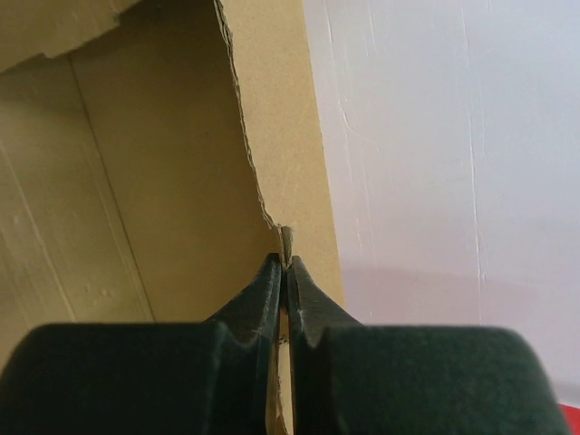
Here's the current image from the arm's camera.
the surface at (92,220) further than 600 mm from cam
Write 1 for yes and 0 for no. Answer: 0
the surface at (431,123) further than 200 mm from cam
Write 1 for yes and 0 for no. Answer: 1
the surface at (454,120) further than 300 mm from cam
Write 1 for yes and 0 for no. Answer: 1
